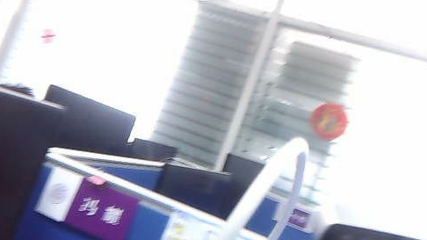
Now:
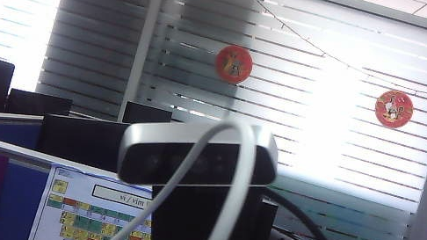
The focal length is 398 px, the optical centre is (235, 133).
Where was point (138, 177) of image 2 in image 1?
moved
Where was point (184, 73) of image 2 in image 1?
[280, 128]
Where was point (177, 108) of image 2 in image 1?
[267, 160]
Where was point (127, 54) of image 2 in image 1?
[229, 108]
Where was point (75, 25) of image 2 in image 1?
[187, 83]
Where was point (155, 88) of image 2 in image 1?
[250, 140]
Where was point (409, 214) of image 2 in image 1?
out of view
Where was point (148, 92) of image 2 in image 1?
[244, 144]
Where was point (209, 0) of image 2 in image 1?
[308, 60]
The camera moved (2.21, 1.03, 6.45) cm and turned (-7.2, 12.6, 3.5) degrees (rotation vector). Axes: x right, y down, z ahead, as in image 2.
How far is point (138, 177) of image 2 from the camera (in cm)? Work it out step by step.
Same point in image 1: it moved, so can't triangulate
Depth by eye ≈ 17.9 cm
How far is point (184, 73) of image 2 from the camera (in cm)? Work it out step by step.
Same point in image 1: (280, 128)
Lens distortion: small
With the camera's turn undone = (280, 128) rotated by (7.2, -12.6, -3.5) degrees = (190, 77)
Disparity in x = 190 - 184 = 6 px, too small to triangulate
Depth by eye ≈ 189.7 cm
